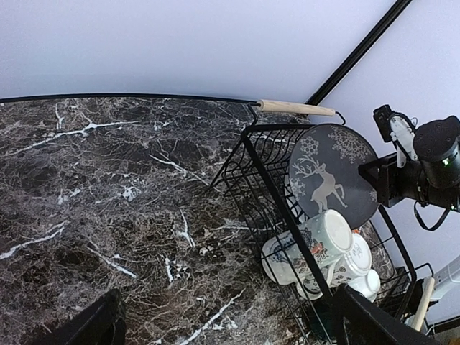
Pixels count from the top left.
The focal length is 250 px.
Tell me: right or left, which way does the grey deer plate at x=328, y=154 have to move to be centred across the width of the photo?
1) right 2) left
2)
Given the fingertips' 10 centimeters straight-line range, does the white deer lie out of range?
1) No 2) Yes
2)
